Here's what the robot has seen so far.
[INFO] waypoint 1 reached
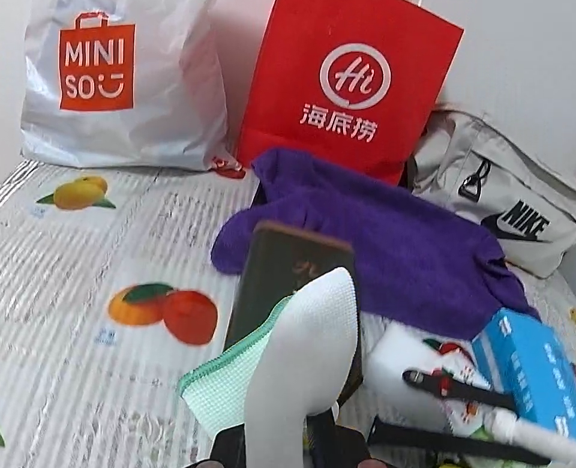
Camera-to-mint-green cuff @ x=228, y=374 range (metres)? 0.116 m, roughly.
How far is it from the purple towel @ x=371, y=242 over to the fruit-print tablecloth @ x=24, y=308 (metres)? About 0.350 m apart.
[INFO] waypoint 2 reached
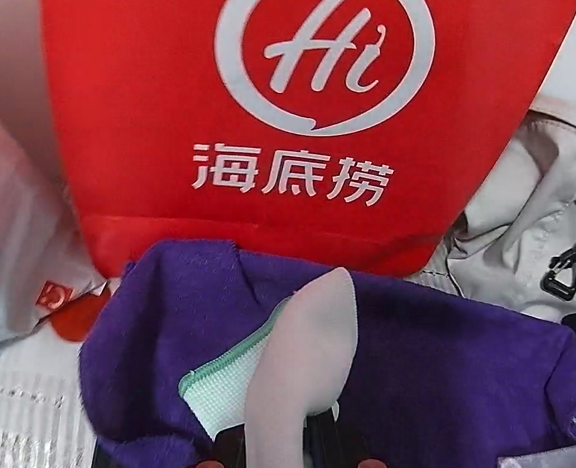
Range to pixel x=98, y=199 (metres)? Maybe 0.174 m.
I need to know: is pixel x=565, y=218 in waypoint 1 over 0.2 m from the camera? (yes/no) yes
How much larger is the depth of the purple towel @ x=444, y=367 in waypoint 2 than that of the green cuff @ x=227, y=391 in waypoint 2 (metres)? Around 0.102 m, I think.
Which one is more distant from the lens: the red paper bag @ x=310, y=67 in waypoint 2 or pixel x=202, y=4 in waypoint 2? The farther one is the red paper bag @ x=310, y=67 in waypoint 2.
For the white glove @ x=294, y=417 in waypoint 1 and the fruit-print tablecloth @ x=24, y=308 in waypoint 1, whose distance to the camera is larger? The fruit-print tablecloth is further.
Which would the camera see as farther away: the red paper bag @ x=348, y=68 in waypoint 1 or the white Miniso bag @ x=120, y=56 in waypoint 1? It would be the red paper bag.
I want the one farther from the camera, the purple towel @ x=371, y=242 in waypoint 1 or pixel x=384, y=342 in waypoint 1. The purple towel @ x=371, y=242 in waypoint 1.
